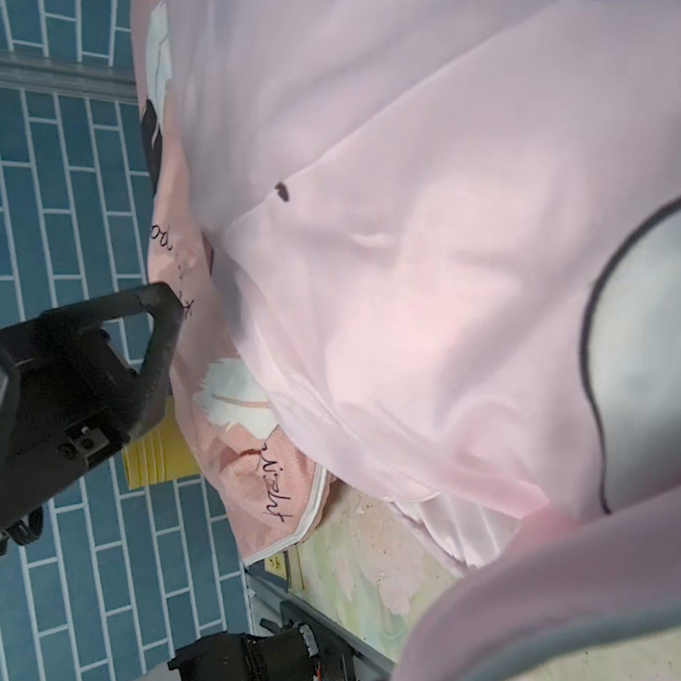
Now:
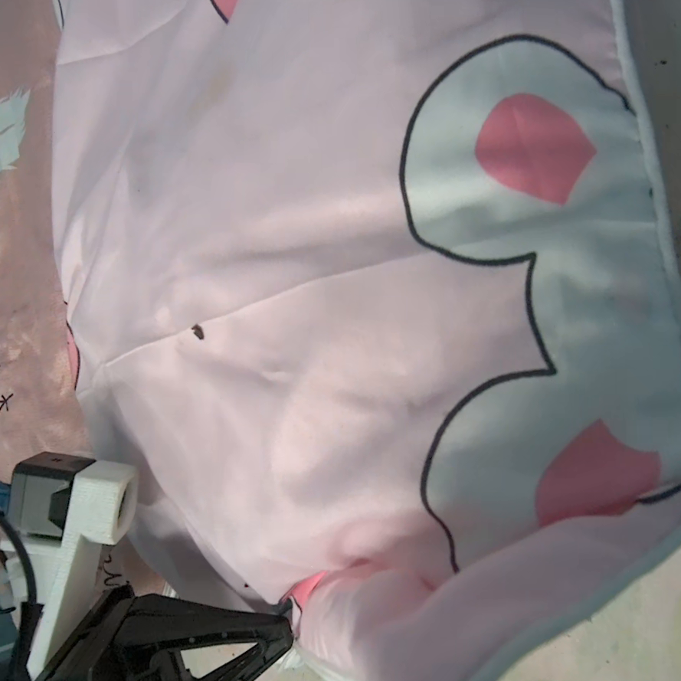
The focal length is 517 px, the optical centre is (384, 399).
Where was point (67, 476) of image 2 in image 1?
moved
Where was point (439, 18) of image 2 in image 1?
out of view
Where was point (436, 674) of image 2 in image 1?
moved
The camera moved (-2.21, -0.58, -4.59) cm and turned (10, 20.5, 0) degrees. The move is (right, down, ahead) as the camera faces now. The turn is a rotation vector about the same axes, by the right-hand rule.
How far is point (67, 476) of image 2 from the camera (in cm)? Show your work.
Match in image 1: it moved, so can't triangulate
Estimated depth ≈ 21.7 cm
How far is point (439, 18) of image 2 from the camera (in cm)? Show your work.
Match in image 1: out of view, so can't triangulate
Estimated depth ≈ 12.4 cm
